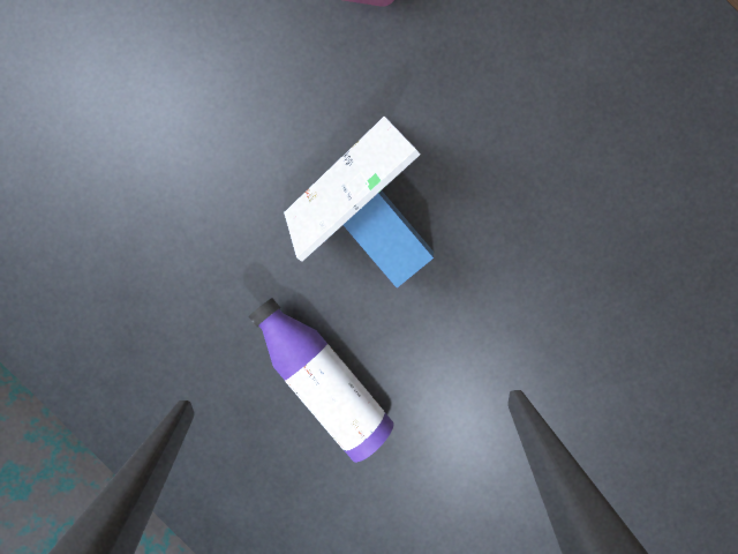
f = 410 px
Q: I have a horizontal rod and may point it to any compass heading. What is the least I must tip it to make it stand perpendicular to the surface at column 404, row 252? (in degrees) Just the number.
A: 90
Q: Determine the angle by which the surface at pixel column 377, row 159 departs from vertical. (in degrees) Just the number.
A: 40
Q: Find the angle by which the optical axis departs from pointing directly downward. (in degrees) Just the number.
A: 14
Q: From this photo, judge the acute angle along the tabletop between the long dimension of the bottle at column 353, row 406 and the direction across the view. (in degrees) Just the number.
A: 50
